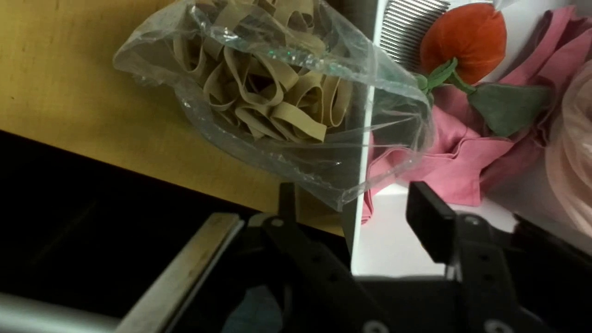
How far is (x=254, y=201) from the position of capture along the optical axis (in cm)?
47.1

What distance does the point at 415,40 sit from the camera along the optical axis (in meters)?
0.392

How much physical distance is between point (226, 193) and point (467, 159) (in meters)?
0.310

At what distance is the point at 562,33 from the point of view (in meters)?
0.380

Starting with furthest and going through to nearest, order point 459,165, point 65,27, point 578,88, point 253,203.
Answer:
1. point 253,203
2. point 459,165
3. point 65,27
4. point 578,88

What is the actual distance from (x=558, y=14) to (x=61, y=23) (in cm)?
53.9

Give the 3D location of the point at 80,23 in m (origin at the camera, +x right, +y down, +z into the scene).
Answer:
(-0.228, -0.152, 0.360)

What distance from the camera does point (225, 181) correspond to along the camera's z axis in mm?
453

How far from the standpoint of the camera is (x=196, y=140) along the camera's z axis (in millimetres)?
425

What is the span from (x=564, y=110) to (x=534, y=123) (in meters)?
0.047

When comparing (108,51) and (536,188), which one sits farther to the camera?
(536,188)

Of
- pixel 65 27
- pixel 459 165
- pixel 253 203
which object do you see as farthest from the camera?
pixel 253 203

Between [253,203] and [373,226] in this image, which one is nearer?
[373,226]

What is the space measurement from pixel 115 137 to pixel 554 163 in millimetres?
510

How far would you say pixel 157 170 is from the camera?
17.31 inches

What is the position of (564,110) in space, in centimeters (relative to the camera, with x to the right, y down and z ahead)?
(26.8, -5.6, 33.9)

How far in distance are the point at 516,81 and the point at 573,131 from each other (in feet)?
0.250

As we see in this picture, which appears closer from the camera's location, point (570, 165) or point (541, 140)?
point (570, 165)

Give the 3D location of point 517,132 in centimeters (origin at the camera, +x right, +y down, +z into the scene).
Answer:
(25.6, -4.0, 39.1)

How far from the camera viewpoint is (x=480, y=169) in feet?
1.414

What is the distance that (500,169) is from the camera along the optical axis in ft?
1.420

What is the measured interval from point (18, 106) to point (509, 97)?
54.2 cm

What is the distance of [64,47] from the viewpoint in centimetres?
36.9
